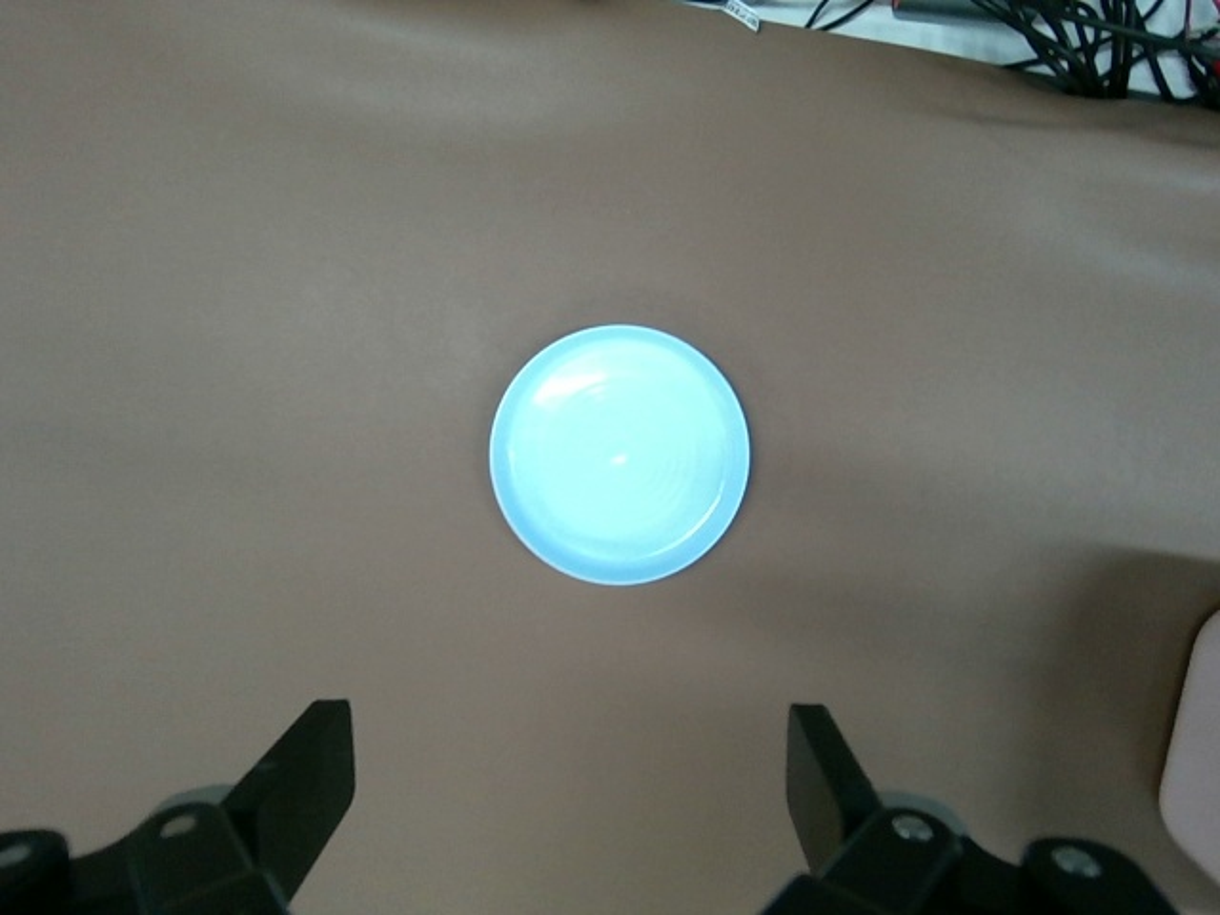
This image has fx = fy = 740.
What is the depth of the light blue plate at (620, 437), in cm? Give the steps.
Actual size ≈ 18.5 cm
Opposite edges: (619, 326), (619, 584)
Apparent size = 584 - 326 = 258 px
Distance from the camera = focal length × actual size / apparent size = 740 × 18.5 / 258 = 53.1 cm
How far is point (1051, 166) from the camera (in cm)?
51.3
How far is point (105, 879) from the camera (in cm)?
10.0
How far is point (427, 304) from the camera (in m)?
0.547
